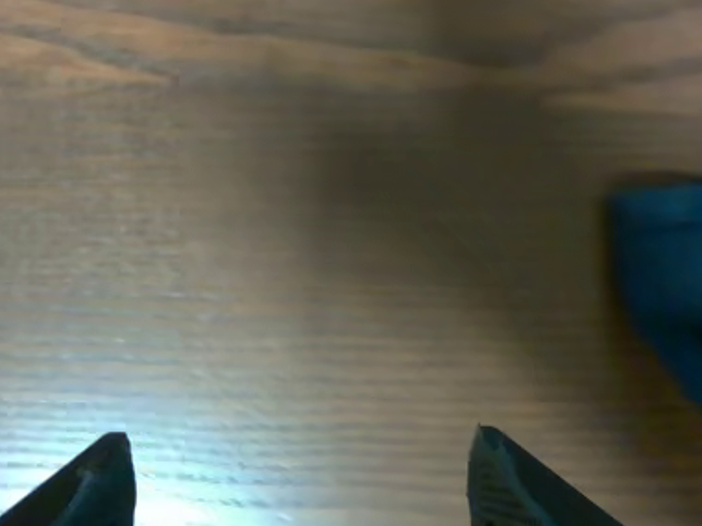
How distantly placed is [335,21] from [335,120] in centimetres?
3.7

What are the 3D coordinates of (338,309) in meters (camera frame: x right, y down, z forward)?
(-0.005, 0.016, 0.211)

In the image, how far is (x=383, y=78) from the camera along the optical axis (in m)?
0.219

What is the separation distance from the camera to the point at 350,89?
21.7cm

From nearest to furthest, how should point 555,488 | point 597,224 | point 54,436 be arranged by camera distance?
point 555,488, point 54,436, point 597,224

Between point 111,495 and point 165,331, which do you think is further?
point 165,331

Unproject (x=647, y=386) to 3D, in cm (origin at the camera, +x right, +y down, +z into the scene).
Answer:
(10.6, 4.5, 22.6)

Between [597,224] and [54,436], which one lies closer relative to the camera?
[54,436]

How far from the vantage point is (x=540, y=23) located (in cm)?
23.0

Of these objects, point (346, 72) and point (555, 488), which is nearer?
point (555, 488)

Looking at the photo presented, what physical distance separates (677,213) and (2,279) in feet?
0.774

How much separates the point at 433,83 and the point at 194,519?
0.573ft

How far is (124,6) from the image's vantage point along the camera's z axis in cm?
20.6

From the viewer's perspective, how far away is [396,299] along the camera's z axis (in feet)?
0.703

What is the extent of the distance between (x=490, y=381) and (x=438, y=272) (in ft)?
0.140

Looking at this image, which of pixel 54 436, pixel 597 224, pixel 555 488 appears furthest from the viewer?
pixel 597 224

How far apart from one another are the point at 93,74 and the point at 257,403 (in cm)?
12.9

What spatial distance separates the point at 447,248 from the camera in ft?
0.717

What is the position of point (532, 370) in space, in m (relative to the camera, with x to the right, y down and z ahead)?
(0.064, 0.038, 0.220)

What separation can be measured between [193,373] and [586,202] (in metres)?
0.155

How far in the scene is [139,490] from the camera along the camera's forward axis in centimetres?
19.7

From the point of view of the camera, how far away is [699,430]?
22.8 cm

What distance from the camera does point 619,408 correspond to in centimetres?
22.4
